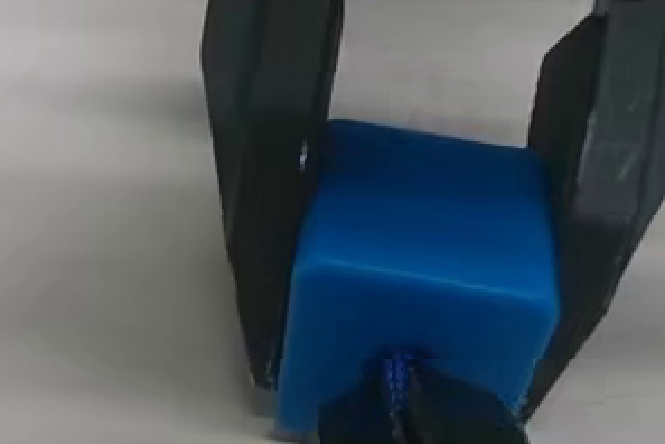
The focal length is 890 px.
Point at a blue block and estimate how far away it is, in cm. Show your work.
Position in the image: (419, 270)
Opposite edges: (292, 272), (558, 308)
Size in the image = √((558 - 292)² + (308 - 272)²) = 268 px
Physical size ≈ 2.8 cm
Depth = focal length × physical size / size in the image = 890 × 2.8 / 268 = 9.3 cm
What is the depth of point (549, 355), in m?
0.10
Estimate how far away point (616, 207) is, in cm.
9.4
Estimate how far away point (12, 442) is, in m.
0.11
